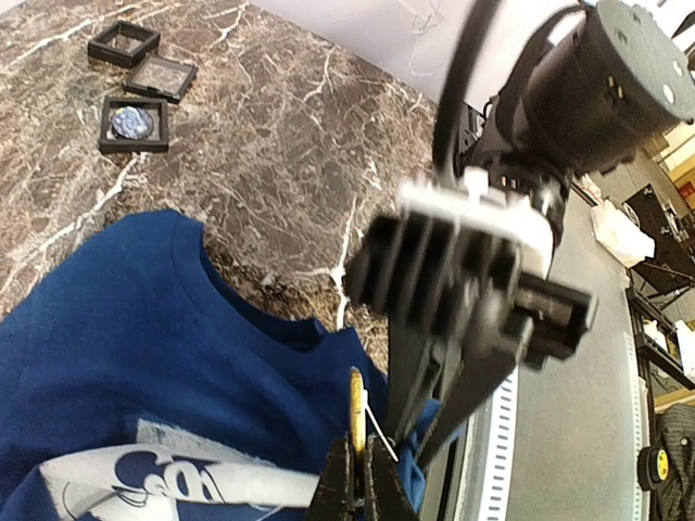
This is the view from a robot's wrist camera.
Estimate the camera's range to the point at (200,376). 218mm.
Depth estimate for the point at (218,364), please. 223mm.
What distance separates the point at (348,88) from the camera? 500mm.
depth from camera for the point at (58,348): 188mm.
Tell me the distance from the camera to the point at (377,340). 327mm.
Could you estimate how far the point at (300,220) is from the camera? 353mm.
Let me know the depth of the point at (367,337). 325mm.
